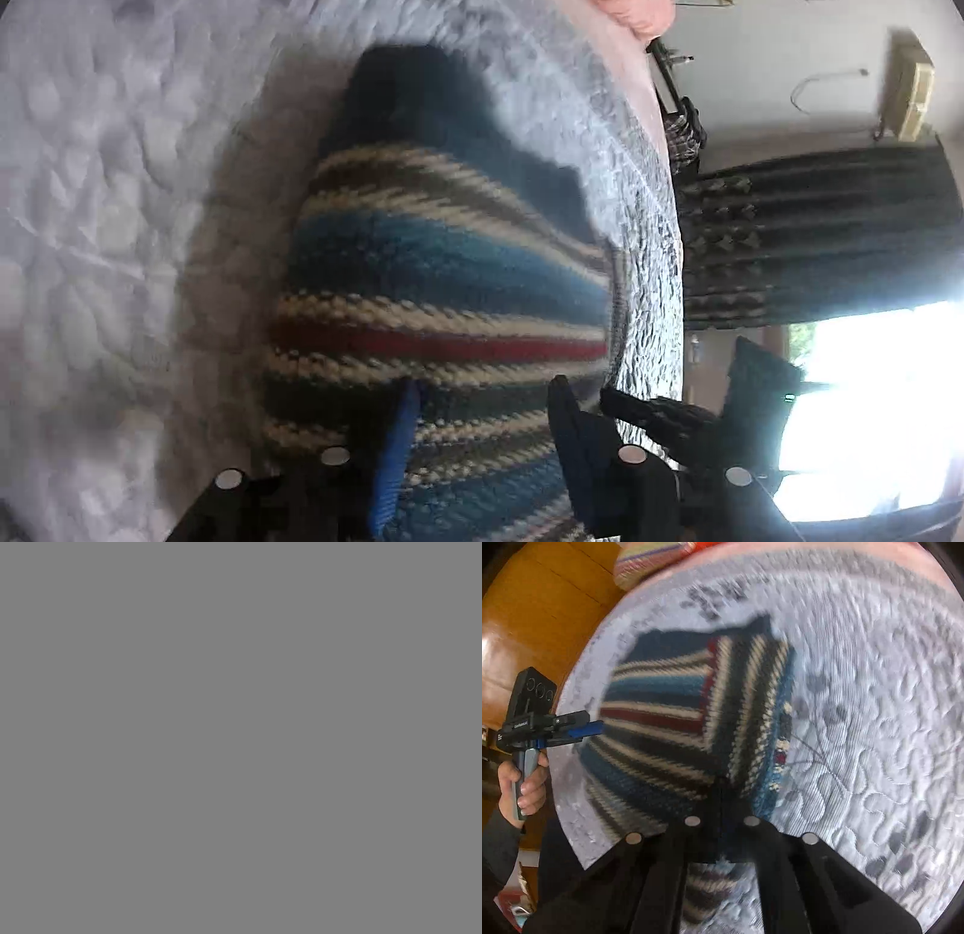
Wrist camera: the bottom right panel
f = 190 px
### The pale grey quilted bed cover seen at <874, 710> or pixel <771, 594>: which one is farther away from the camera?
Pixel <771, 594>

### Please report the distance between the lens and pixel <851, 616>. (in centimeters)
16.8 cm

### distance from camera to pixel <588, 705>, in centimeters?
38.2 cm

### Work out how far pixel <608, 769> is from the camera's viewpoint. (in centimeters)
18.8 cm

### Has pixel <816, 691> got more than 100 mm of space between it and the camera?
Yes

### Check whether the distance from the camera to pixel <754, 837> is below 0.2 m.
Yes

